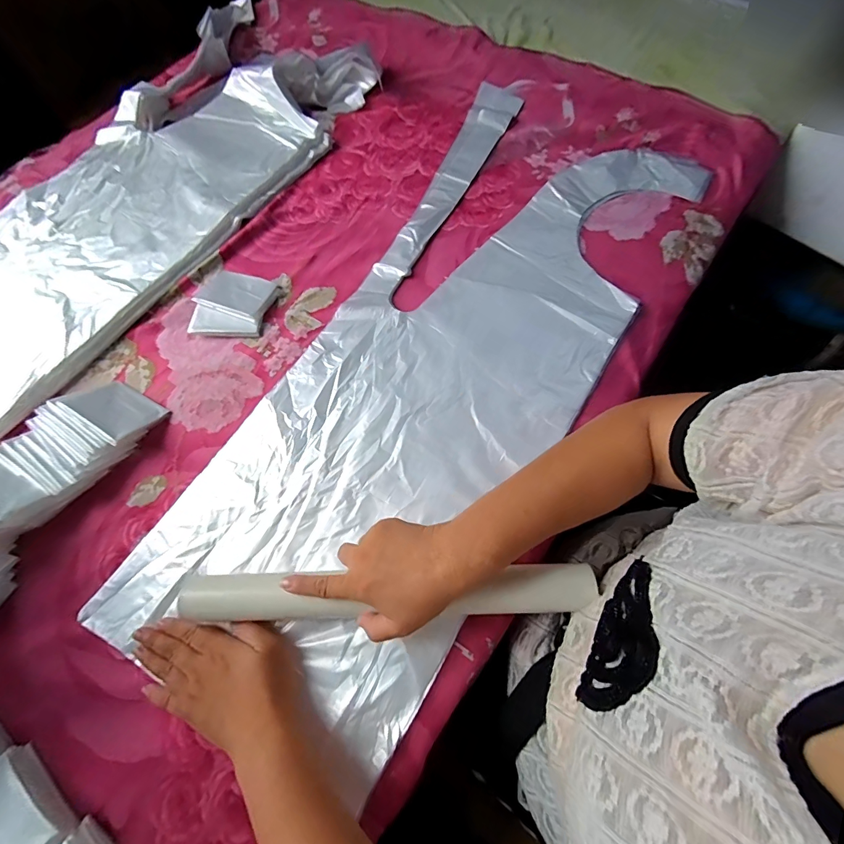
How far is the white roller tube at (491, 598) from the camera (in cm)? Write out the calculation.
Endpoints: (177, 600), (599, 587)
Real span ≈ 37.1 cm
Span in the image = √((599 - 177)² + (600 - 587)²) = 422 px
Focal length ≈ 390 px
Depth = focal length · real span / span in the image = 390 · 37.1 / 422 = 34.3 cm
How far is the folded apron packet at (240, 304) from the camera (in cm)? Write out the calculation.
Endpoints: (192, 297), (278, 297)
Real span ≈ 11.0 cm
Span in the image = 278 - 192 = 86 px
Depth = focal length · real span / span in the image = 390 · 11.0 / 86 = 49.9 cm
